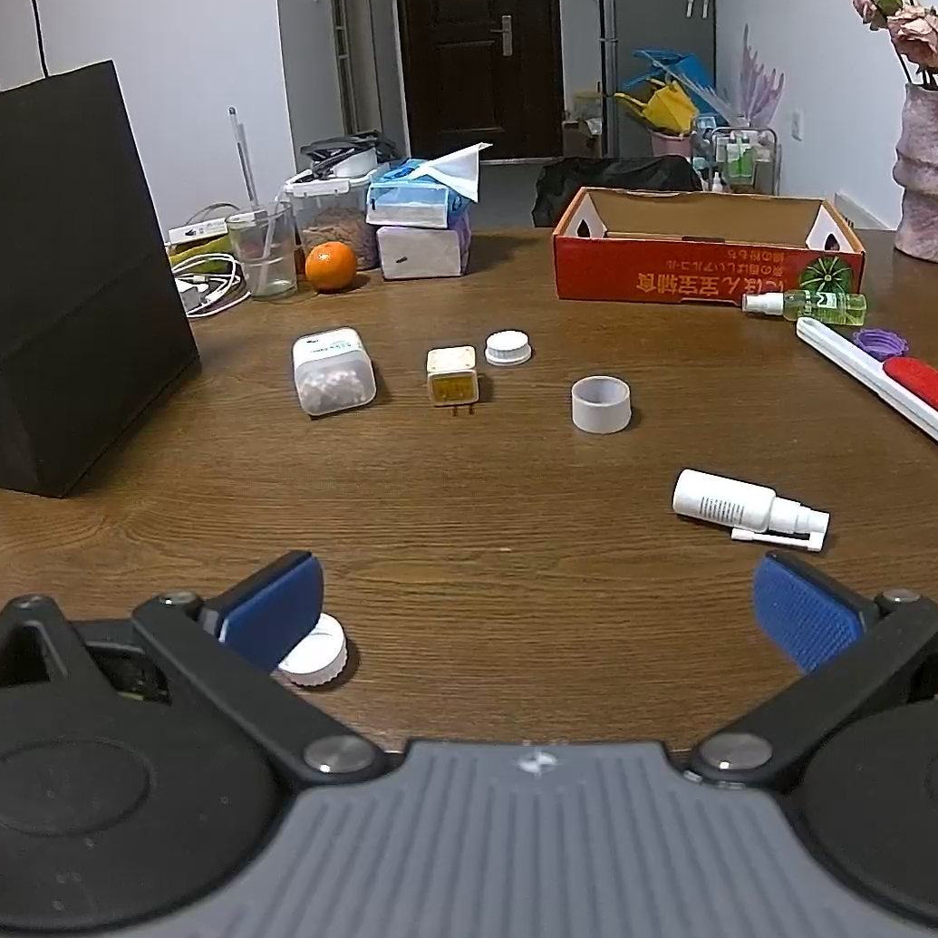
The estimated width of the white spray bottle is 3.6 centimetres.
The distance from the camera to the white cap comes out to 60.2 centimetres.
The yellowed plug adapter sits 53.6 centimetres from the camera.
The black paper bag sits 43.6 centimetres from the camera.
